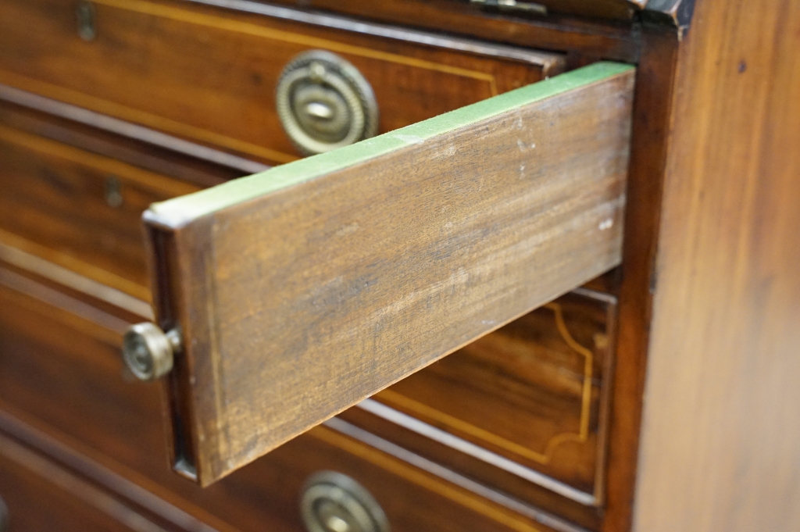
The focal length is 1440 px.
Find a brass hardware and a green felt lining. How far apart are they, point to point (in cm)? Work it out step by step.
Brass hardware: pixel (325, 103), depth ≈ 80.3 cm
Green felt lining: pixel (369, 150), depth ≈ 61.2 cm
Gap across the image ≈ 5.0 cm
Depth gap = 80.3 − 61.2 = 19.1 cm
Straight-line distance = √(gap across the image² + depth gap²) = √(5.0² + 19.1²) = 19.7 cm
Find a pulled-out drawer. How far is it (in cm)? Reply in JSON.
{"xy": [381, 263], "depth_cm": 62.2}
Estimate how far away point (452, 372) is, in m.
0.837
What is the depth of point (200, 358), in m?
0.584
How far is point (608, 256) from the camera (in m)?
0.733
